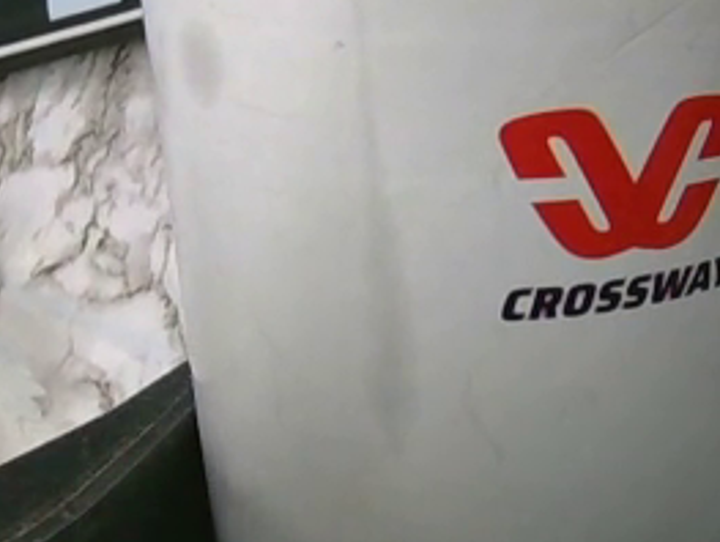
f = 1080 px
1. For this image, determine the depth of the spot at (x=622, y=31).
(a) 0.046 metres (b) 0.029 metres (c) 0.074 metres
c
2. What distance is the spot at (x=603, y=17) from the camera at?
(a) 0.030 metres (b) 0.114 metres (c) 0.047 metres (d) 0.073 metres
d
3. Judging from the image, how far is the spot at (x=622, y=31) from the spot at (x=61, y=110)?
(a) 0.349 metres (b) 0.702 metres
a
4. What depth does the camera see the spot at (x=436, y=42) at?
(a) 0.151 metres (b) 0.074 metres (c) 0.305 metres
b
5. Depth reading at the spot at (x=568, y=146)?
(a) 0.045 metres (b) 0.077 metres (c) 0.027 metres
b
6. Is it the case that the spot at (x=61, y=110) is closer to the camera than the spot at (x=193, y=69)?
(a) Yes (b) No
b
